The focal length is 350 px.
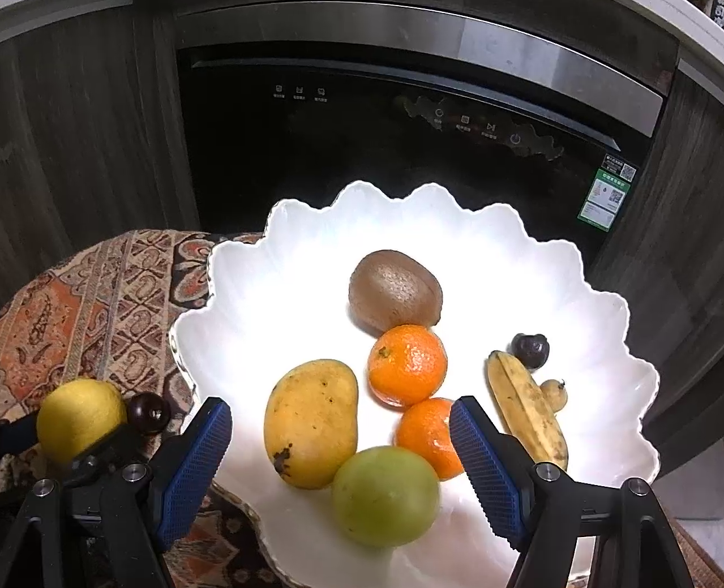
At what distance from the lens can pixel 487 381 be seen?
0.221m

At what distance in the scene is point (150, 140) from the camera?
42.8 cm

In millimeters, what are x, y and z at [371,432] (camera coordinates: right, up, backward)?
(6, -79, -189)

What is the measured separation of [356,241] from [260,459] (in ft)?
0.564

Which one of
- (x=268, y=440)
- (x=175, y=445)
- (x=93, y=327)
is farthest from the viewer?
(x=93, y=327)

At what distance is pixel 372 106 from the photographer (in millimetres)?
342

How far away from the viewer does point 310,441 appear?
0.480ft

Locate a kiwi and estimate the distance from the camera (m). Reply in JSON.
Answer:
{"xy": [394, 290], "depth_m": 0.212}

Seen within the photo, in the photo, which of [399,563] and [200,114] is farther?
[200,114]

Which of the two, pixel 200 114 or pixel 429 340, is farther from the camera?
pixel 200 114

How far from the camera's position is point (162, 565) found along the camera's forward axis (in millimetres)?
44

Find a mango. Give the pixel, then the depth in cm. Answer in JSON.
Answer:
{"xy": [309, 421], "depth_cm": 15.3}

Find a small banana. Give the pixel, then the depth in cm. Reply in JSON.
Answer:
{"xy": [527, 412], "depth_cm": 17.9}

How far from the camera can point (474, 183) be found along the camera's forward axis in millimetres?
362

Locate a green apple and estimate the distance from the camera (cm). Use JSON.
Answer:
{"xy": [385, 495], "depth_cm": 12.0}

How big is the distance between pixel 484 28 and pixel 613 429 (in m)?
0.344

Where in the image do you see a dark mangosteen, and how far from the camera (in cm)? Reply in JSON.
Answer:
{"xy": [530, 350], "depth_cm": 21.9}

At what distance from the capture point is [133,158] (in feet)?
1.343

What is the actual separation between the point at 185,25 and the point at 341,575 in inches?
21.93

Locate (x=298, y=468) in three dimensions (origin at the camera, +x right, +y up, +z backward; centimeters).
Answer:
(-2.7, -7.8, -14.0)

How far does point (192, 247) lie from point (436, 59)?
303 mm

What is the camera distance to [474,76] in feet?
0.943

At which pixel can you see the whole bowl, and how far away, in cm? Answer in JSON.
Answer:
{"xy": [277, 279], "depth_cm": 22.8}
